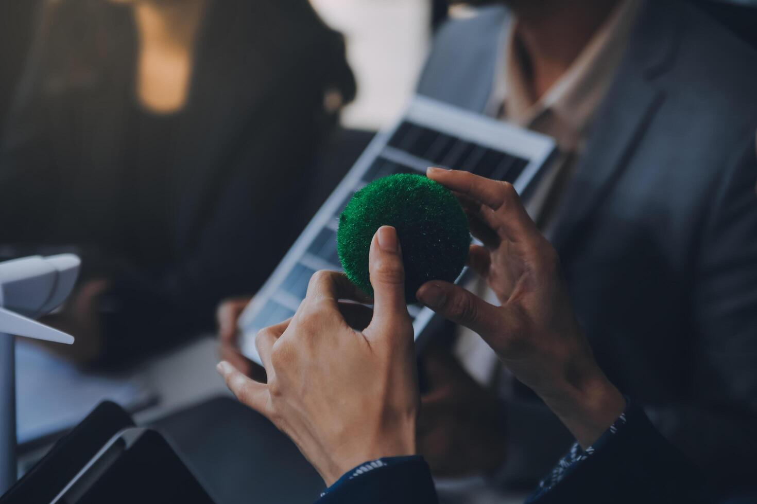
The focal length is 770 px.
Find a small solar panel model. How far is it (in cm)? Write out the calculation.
Location: (393, 157)
Edge pixels: (238, 323), (499, 121)
Size in the image = √((499 - 238)² + (323 - 121)²) = 330 px
Actual size ≈ 25.0 cm
Distance from the camera = focal length × actual size / size in the image = 770 × 25.0 / 330 = 58.3 cm
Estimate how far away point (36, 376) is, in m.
0.70
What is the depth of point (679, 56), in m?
0.74
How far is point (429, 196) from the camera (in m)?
0.41
